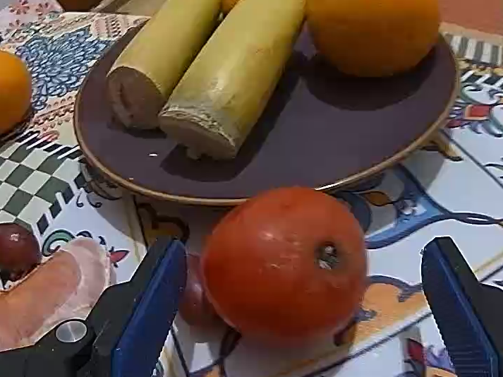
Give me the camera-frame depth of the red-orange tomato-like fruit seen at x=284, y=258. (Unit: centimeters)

about 10.5 cm

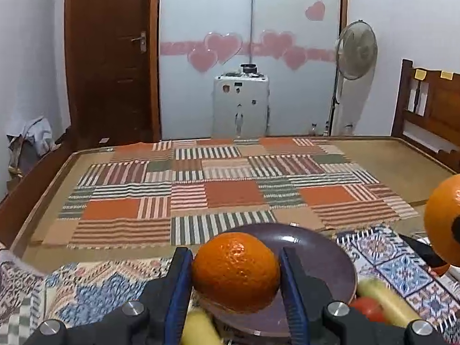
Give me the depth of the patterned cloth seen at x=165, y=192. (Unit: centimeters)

about 91.5 cm

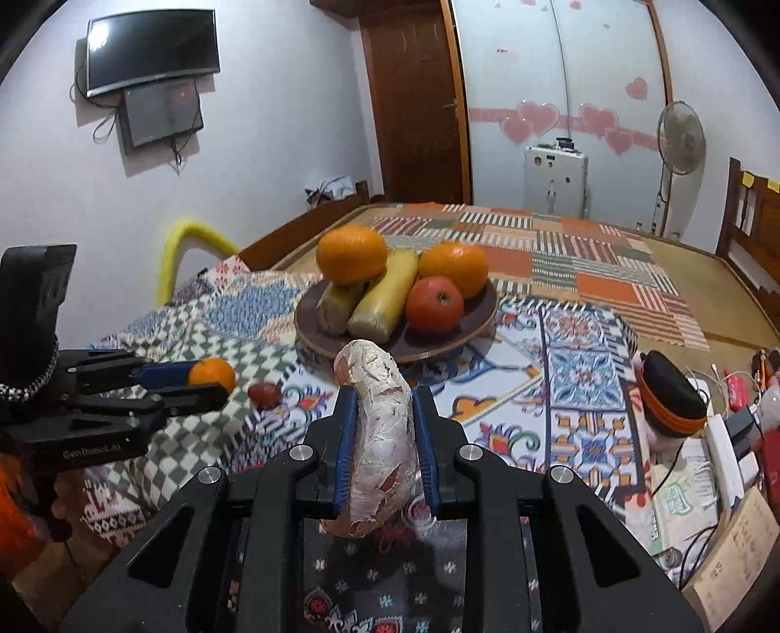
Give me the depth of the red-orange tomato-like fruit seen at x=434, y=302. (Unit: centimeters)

about 22.5 cm

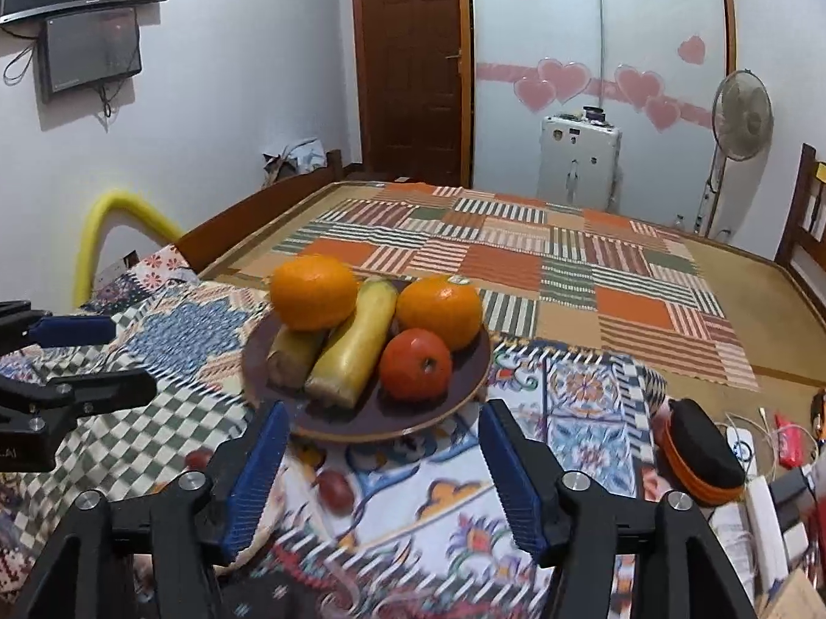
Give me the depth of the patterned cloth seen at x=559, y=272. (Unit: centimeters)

about 77.7 cm

